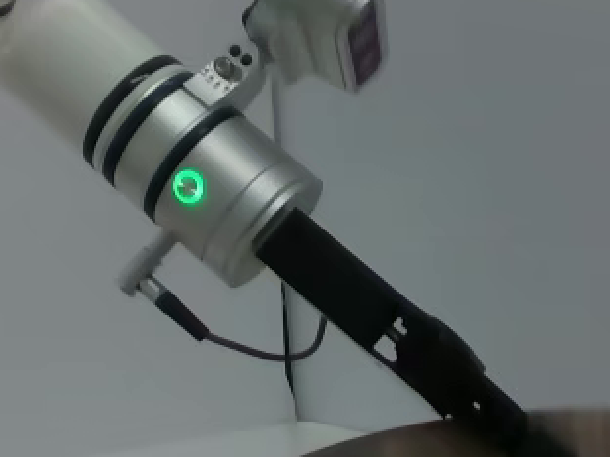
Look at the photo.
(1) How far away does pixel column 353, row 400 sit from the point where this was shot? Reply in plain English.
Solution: The camera sees pixel column 353, row 400 at a depth of 99.1 centimeters.
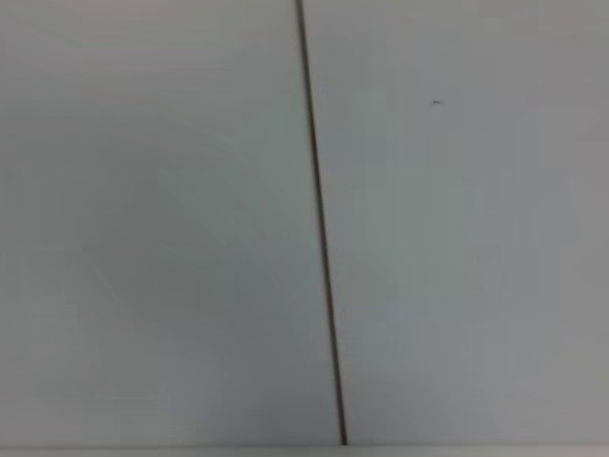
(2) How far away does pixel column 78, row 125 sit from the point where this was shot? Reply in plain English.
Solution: The camera sees pixel column 78, row 125 at a depth of 47.2 centimeters.
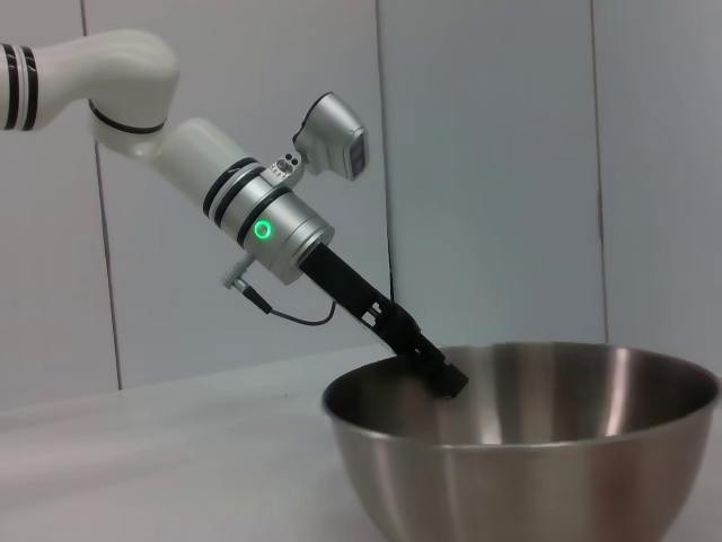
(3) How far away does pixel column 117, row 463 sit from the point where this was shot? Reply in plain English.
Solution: The camera sees pixel column 117, row 463 at a depth of 63.6 centimeters.
